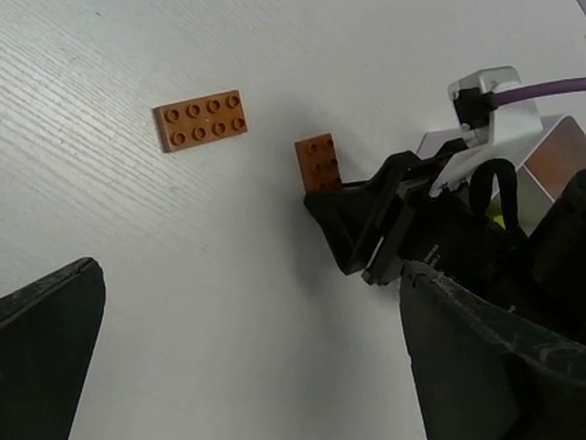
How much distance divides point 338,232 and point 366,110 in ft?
0.423

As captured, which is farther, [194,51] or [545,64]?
[545,64]

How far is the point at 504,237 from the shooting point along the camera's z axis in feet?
1.090

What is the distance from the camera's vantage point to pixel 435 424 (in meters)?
0.120

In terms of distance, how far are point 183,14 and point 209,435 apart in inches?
12.06

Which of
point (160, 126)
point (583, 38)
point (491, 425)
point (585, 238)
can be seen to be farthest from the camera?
point (583, 38)

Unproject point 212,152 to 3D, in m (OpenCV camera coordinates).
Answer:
(-0.059, -0.049, 0.387)

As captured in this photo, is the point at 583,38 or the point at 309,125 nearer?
the point at 309,125

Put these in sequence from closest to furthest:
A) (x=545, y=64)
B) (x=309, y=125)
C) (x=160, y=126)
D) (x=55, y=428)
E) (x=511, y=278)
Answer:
(x=55, y=428), (x=511, y=278), (x=160, y=126), (x=309, y=125), (x=545, y=64)

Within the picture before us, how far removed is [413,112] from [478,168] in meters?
0.188

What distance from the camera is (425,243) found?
344mm

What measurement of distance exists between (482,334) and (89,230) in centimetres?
29.6

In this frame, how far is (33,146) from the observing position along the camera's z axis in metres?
0.317

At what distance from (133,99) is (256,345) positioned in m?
0.205

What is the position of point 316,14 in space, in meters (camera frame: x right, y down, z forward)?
(0.019, -0.167, 0.434)

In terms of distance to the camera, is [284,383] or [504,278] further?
[284,383]

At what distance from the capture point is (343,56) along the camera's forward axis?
453mm

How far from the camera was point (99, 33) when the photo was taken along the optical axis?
33.5 centimetres

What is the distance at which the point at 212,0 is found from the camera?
0.380 meters

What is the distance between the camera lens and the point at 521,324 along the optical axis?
0.326 ft

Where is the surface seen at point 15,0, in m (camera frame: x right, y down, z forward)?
(-0.164, -0.130, 0.306)

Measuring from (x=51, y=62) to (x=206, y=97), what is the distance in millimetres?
103

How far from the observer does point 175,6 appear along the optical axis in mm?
364
